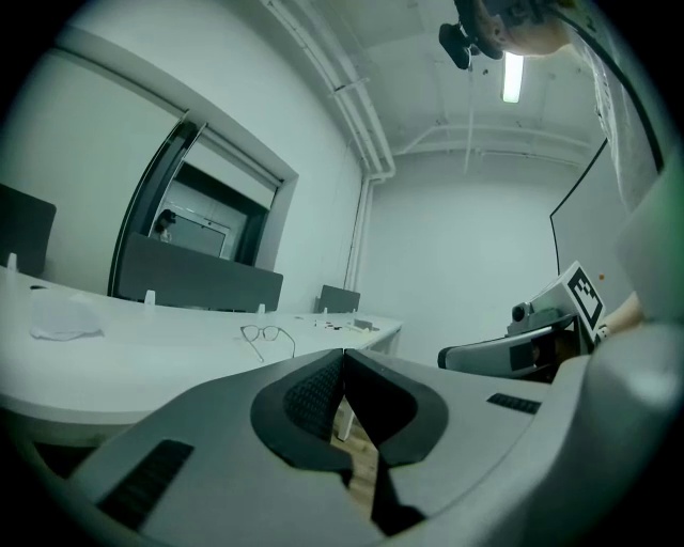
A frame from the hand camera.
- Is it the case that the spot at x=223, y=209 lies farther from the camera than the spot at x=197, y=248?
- Yes
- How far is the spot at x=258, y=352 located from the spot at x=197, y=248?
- 109.5 centimetres
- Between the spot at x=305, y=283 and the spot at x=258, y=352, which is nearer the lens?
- The spot at x=258, y=352
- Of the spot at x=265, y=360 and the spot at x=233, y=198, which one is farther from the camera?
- The spot at x=233, y=198
